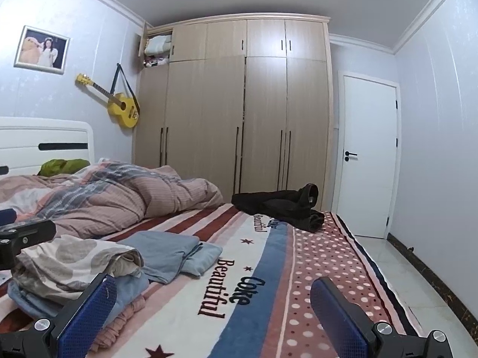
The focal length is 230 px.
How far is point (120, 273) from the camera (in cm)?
39.7
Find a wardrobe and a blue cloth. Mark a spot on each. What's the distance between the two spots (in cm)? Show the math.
Wardrobe: at (239, 110), depth ≈ 210.9 cm
Blue cloth: at (205, 255), depth ≈ 65.1 cm
Gap in the image plane ≈ 113.5 cm
Depth gap = 210.9 − 65.1 = 145.8 cm
Total distance = √(gap in the image plane² + depth gap²) = √(113.5² + 145.8²) = 184.8 cm
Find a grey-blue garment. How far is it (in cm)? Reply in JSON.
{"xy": [165, 252], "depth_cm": 63.1}
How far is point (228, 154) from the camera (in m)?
2.240
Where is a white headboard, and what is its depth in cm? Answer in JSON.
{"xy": [28, 147], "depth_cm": 120.1}
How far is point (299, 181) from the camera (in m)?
2.086
